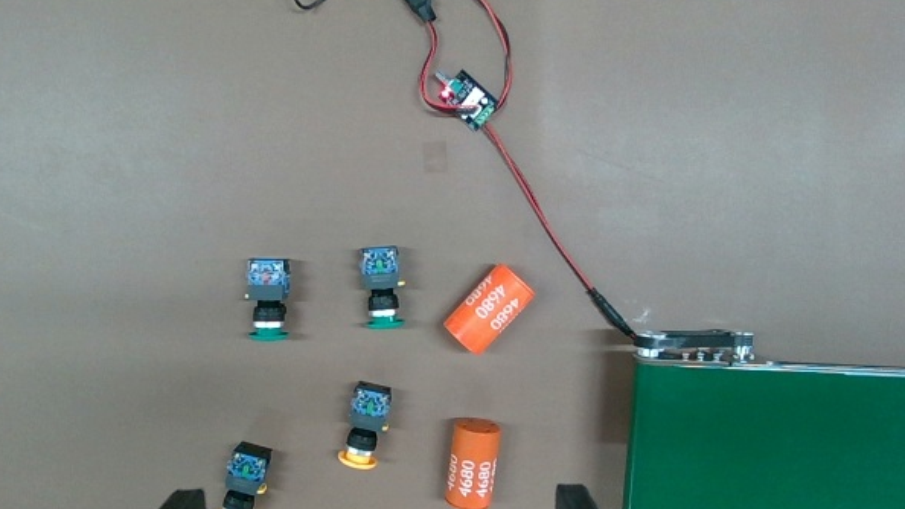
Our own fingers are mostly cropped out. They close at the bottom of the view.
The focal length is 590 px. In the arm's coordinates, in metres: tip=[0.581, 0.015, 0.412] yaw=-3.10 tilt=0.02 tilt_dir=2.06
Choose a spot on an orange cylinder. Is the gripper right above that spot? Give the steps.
Orange cylinder: pixel (476, 438)
Where the gripper would land: (408, 293)
Gap right in the image ≈ 0.062 m
Gap up in the image ≈ -0.133 m
Image right, in the arm's axes = (cos(yaw), sin(yaw)) = (cos(-3.10), sin(-3.10)) = (-0.999, -0.042)
Image up, in the arm's axes = (-sin(yaw), cos(yaw)) = (0.042, -0.999)
Move = gap right × image right + gap up × image up = 0.062 × (-0.999, -0.042) + (-0.133) × (0.042, -0.999) = (-0.068, 0.130) m
Target = tip + move = (0.581, 0.015) + (-0.068, 0.130) = (0.513, 0.145) m
Length of the move = √((-0.068)² + 0.130²) = 0.147 m
Lined up (within 0.02 m)? 0.147 ≥ 0.02, so no
